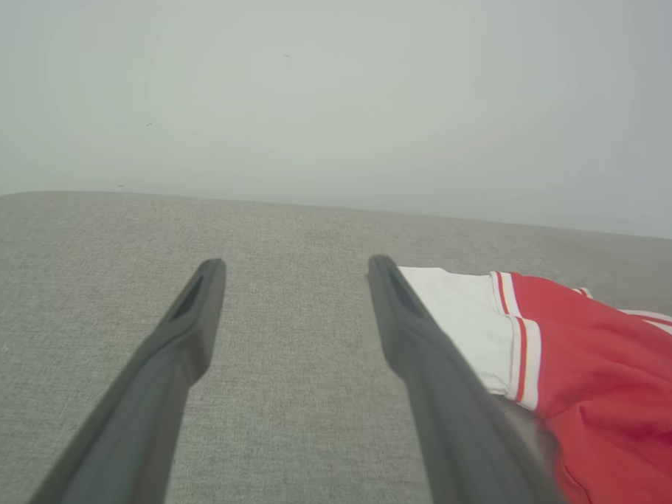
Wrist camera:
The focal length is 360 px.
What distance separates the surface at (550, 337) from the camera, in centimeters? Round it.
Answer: 27
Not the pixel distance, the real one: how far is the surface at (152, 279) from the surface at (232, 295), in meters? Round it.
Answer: 0.07
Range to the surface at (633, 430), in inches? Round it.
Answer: 9
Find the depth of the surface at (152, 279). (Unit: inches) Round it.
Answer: 12
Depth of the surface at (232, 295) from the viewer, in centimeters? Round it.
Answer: 29
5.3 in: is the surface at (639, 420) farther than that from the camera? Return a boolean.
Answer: True
